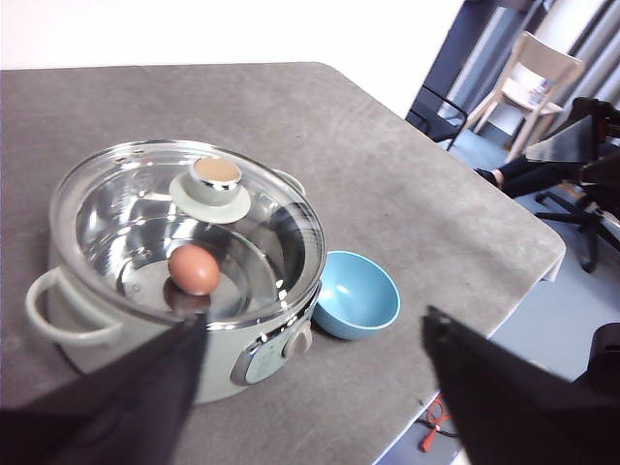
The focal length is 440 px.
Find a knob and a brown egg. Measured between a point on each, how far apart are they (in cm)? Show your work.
Knob: pixel (297, 344), depth ≈ 40.2 cm
Brown egg: pixel (192, 266), depth ≈ 42.7 cm
Gap in the image plane ≈ 12.4 cm
Depth gap = 42.7 - 40.2 = 2.5 cm
Straight-line distance = sqrt(gap in the image plane^2 + depth gap^2) = sqrt(12.4^2 + 2.5^2) = 12.6 cm
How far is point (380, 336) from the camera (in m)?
0.56
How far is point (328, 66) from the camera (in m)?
1.24
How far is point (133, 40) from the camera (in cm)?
81.7
